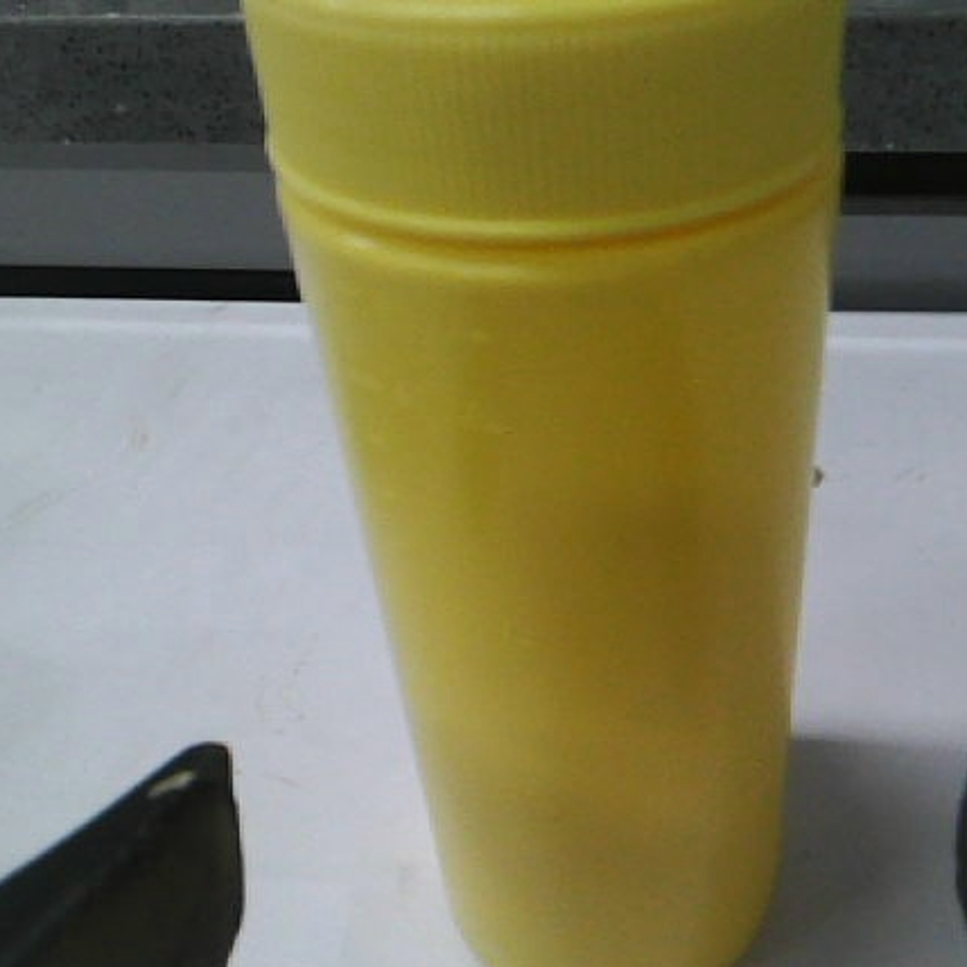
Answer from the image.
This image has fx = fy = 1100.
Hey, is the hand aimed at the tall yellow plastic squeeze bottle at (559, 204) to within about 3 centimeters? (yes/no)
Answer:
no
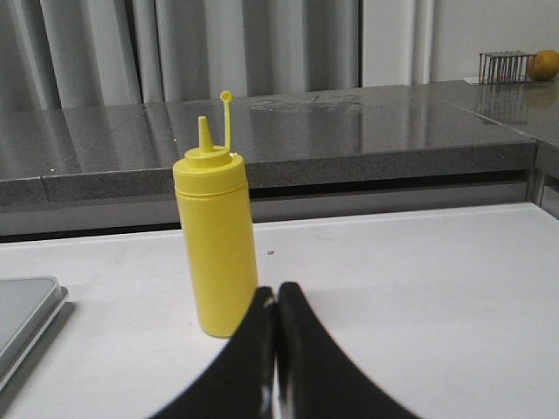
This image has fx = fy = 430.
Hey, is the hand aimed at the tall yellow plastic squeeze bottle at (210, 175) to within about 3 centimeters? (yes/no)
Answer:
no
